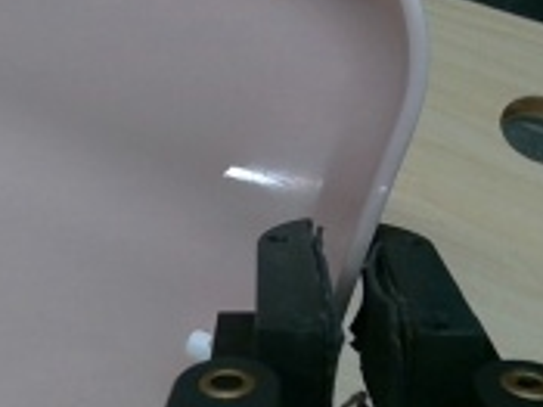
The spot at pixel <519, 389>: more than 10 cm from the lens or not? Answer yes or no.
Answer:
No.
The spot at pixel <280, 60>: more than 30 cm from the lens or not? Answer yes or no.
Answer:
No.
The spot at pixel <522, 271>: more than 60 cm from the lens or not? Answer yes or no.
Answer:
No.
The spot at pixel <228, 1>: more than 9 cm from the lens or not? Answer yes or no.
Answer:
Yes.
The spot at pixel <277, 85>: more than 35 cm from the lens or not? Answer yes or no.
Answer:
No.
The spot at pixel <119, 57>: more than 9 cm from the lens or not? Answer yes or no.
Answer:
Yes.
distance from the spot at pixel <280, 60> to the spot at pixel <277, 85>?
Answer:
0.5 cm.
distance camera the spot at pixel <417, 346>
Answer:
7.6 cm.
